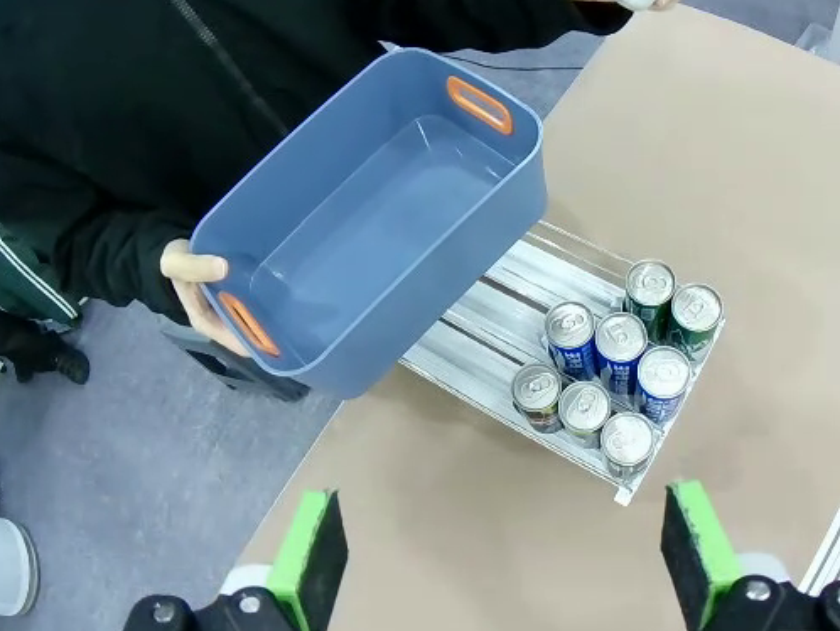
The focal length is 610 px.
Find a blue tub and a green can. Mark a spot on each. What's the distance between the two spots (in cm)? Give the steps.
Blue tub: at (398, 193), depth: about 57.1 cm
Green can: at (695, 304), depth: about 58.3 cm
Difference in the image plane: about 31.0 cm
Depth difference = 58.3 - 57.1 = 1.2 cm
Distance = sqrt(difference in the image plane^2 + depth difference^2) = sqrt(31.0^2 + 1.2^2) = 31.0 cm
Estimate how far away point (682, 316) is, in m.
0.579
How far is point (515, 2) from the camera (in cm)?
52.8
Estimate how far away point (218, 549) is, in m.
1.611
